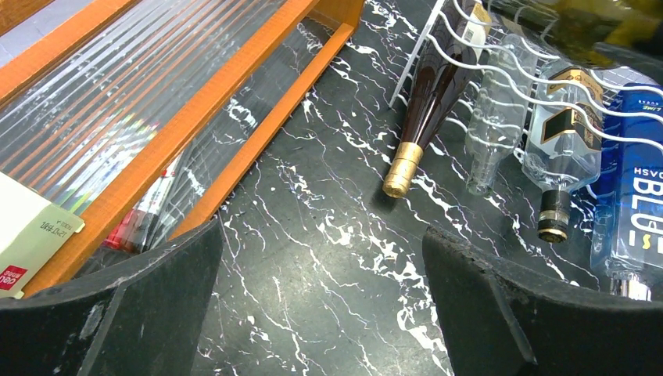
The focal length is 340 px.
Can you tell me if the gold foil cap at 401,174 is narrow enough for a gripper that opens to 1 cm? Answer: no
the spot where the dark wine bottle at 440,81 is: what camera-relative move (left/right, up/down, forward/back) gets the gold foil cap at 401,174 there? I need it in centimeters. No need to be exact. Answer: 6 cm right, then 12 cm up, then 4 cm forward
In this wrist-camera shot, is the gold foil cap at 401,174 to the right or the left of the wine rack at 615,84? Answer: left
